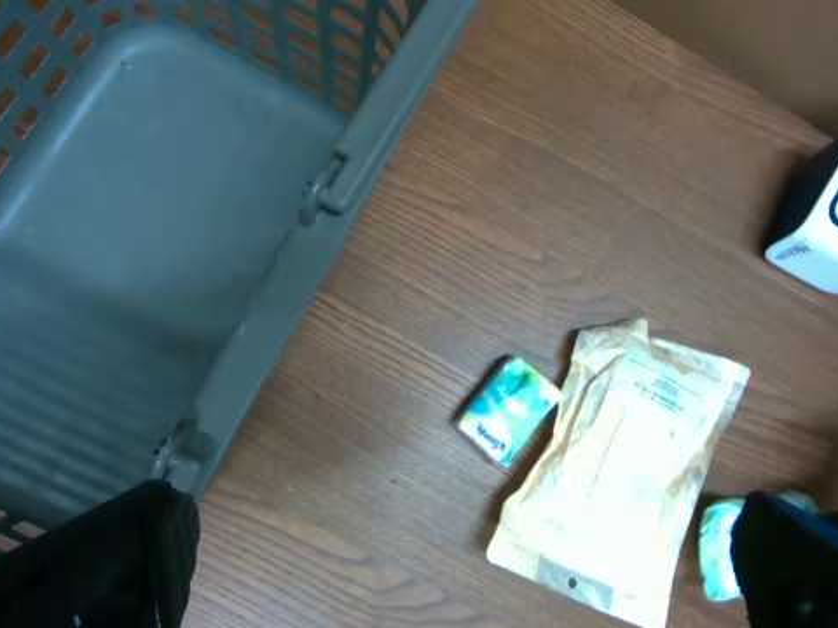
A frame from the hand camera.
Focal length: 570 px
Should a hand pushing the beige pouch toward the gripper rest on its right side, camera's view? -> yes
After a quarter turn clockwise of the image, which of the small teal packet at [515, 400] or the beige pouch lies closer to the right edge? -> the small teal packet
